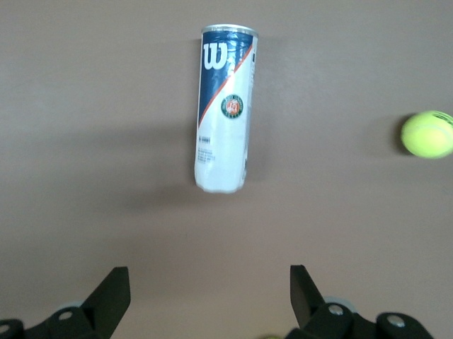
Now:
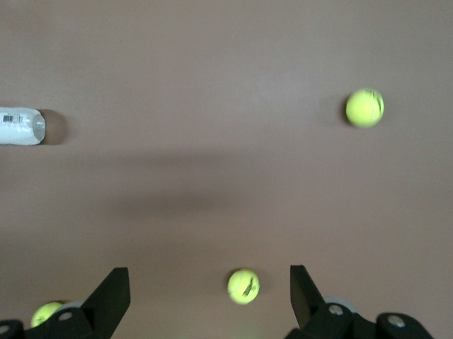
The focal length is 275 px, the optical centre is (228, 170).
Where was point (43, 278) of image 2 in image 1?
out of view
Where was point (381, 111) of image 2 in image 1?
out of view
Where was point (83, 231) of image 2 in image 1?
[63, 305]
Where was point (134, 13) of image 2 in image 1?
[104, 20]
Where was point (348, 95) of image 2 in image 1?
[402, 116]
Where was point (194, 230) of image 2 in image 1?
[206, 296]
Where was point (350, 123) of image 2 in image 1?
[404, 153]
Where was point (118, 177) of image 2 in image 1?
[102, 238]
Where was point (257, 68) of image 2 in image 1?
[281, 87]
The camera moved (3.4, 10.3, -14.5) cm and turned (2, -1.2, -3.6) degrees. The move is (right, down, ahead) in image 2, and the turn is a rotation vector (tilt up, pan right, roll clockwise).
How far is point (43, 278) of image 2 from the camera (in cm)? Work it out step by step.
Same point in image 1: out of view, so can't triangulate
Estimated depth ≈ 66.1 cm
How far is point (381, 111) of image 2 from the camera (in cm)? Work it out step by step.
Same point in image 1: out of view, so can't triangulate
Estimated depth ≈ 50.9 cm
